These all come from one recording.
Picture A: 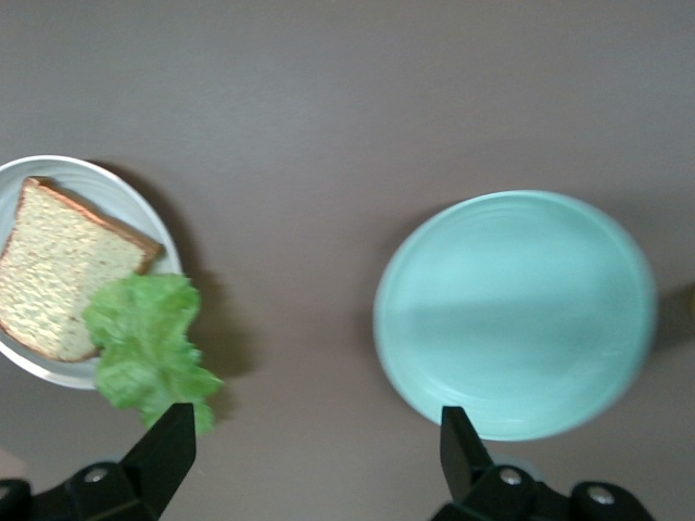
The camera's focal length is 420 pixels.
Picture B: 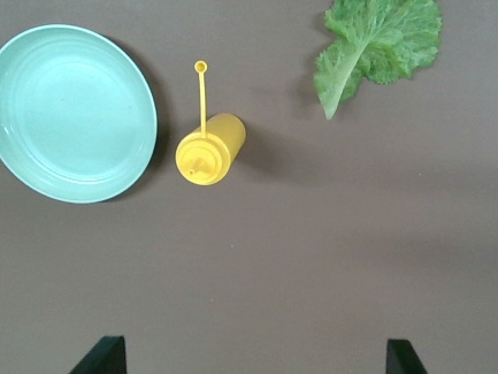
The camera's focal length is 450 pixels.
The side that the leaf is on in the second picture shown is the right.
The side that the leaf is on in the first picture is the left.
